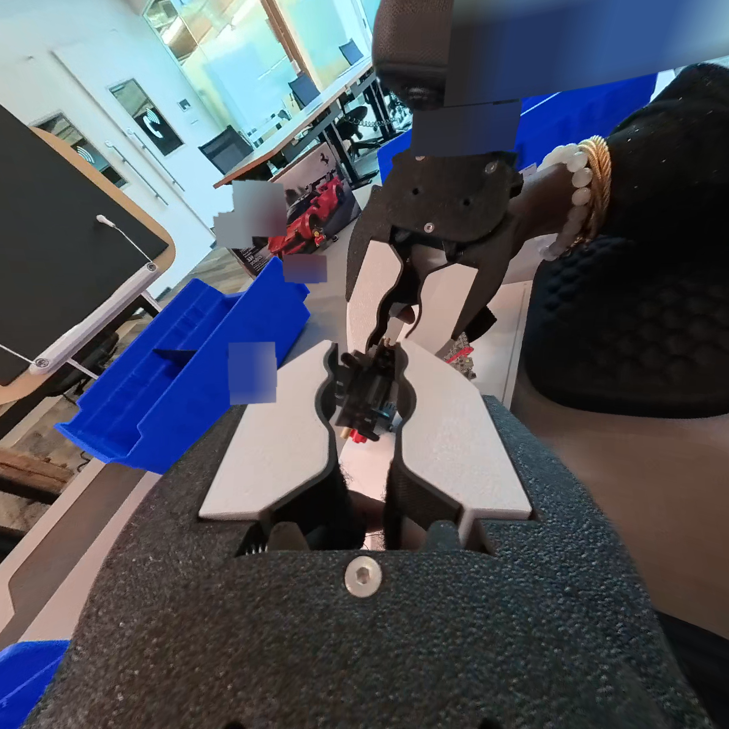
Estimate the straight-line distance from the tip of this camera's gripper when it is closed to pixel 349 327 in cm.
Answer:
5.3

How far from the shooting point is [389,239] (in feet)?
0.608

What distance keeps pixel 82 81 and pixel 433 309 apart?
561.8 centimetres

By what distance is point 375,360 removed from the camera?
0.514 ft

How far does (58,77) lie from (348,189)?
5.071 meters

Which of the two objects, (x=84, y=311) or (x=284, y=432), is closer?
(x=284, y=432)

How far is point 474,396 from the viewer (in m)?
0.094

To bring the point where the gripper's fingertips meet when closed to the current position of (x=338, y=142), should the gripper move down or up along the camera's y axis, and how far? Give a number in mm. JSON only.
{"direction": "up", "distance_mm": 2064}

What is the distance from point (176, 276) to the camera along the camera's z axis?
437.2 centimetres

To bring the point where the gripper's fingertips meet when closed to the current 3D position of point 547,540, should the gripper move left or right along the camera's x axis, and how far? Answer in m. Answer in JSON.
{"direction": "right", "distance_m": 0.035}

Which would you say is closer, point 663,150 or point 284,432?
point 284,432

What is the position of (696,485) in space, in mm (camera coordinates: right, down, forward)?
(173, 63, 159)

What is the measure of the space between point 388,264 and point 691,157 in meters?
0.198

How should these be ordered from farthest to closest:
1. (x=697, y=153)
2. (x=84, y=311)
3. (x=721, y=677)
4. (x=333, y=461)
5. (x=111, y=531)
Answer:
(x=84, y=311), (x=111, y=531), (x=697, y=153), (x=721, y=677), (x=333, y=461)

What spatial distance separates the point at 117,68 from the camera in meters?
3.724

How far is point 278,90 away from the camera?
15.028 ft

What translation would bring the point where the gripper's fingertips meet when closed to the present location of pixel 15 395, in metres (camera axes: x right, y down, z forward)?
(-0.431, 0.047, 0.233)

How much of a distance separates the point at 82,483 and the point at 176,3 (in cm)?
615.1

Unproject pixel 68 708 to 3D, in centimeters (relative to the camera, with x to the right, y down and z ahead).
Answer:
(-3.9, 4.6, 4.1)

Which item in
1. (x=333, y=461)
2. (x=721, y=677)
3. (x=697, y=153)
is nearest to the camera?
(x=333, y=461)

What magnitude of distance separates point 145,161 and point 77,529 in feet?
17.107

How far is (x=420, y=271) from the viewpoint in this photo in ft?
0.672

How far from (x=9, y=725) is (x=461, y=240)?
0.387 meters

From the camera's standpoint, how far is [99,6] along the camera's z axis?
3.562m

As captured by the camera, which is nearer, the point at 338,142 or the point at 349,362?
the point at 349,362

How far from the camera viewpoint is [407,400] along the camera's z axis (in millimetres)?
98

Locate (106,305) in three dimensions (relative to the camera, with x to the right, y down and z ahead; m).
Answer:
(-0.365, -0.084, 0.434)
